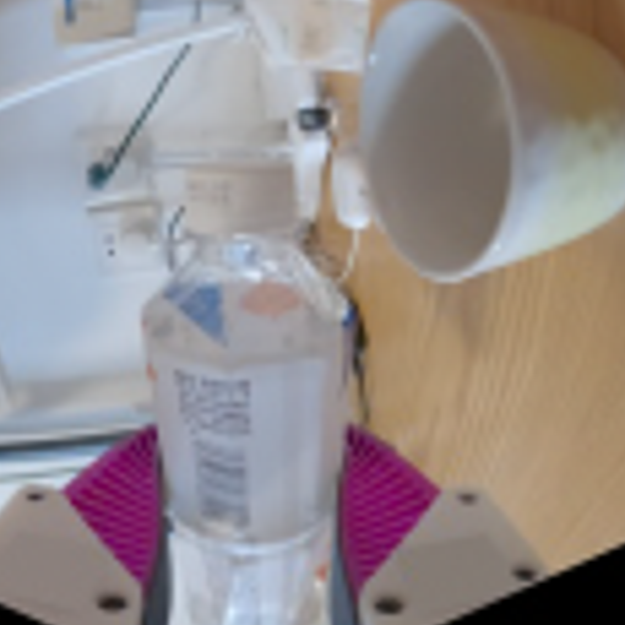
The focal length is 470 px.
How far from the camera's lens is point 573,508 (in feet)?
0.573

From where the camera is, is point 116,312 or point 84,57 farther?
point 116,312

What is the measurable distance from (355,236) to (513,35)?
0.243m

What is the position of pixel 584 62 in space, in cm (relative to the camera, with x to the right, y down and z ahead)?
(7.9, -6.4, 10.2)

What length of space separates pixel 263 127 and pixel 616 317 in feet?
1.238

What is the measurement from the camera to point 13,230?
1.319 feet

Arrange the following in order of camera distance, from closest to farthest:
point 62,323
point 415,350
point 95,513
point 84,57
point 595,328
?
1. point 95,513
2. point 595,328
3. point 415,350
4. point 84,57
5. point 62,323

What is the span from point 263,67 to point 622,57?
0.349 meters

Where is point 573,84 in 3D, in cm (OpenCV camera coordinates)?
(7.0, -5.4, 9.8)

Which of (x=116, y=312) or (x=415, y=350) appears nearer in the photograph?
(x=415, y=350)

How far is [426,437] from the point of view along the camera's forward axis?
303mm

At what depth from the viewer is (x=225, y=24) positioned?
34.3 centimetres

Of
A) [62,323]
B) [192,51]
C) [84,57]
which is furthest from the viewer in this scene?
[62,323]

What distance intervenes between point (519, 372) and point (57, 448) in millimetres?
522

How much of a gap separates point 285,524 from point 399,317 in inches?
8.27

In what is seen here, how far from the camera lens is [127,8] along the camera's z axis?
0.307 m

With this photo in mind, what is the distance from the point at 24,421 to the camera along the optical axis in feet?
1.681

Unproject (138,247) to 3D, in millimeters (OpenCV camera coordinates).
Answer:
(-174, -63, 451)

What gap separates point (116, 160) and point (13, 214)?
0.403 ft

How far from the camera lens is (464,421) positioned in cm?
25.6

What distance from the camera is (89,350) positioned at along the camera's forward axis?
1.625 ft

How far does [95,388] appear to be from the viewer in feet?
1.720
